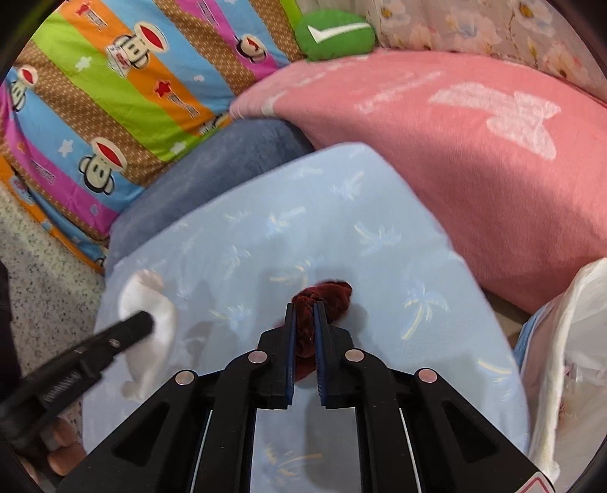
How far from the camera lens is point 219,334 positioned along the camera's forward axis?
0.222 m

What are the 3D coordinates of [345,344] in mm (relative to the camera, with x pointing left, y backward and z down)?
(-16, -86, 35)

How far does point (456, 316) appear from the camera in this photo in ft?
0.493

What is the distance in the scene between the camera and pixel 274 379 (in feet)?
0.231

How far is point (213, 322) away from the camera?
0.235m

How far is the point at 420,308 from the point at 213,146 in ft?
2.549

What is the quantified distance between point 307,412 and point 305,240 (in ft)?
0.563

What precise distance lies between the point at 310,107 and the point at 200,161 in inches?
16.14

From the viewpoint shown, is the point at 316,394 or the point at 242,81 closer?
the point at 316,394

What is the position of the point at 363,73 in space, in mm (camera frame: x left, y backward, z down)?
(-152, -464, -473)

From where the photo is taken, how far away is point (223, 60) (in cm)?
62.7

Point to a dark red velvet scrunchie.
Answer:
(326, 296)

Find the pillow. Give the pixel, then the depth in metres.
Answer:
[417,341], 0.153 metres

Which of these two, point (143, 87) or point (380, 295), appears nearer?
point (380, 295)

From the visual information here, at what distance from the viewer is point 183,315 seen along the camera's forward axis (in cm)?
25.8

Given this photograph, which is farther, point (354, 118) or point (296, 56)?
point (296, 56)

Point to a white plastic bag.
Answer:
(569, 360)

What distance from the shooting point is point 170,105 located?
61.7cm

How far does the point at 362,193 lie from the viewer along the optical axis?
0.874ft

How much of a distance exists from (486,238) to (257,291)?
30.2 centimetres
